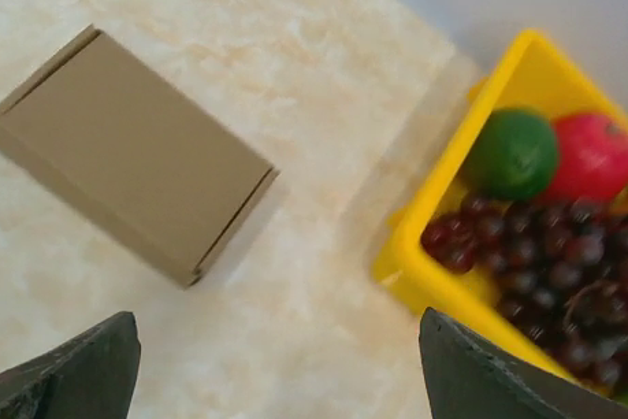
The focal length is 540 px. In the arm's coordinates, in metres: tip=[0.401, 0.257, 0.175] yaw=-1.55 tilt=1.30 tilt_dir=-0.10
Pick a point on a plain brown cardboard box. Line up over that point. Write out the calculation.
Plain brown cardboard box: pixel (97, 126)
Spot straight below the gripper: (167, 395)
Offset right in the image ≈ -0.055 m
Offset up in the image ≈ 0.127 m
Image right, in the arm's axes = (cos(yaw), sin(yaw)) = (cos(-1.55), sin(-1.55)) = (0.021, -1.000)
Image up, in the arm's axes = (-sin(yaw), cos(yaw)) = (1.000, 0.021)
Move = offset right × image right + offset up × image up = -0.055 × (0.021, -1.000) + 0.127 × (1.000, 0.021) = (0.126, 0.058) m
Goal = tip + move = (0.401, 0.257) + (0.126, 0.058) = (0.527, 0.315) m
Length of the move = √(0.126² + 0.058²) = 0.139 m
Lined up before the move (within 0.02 m)? 0.139 ≥ 0.02, so no
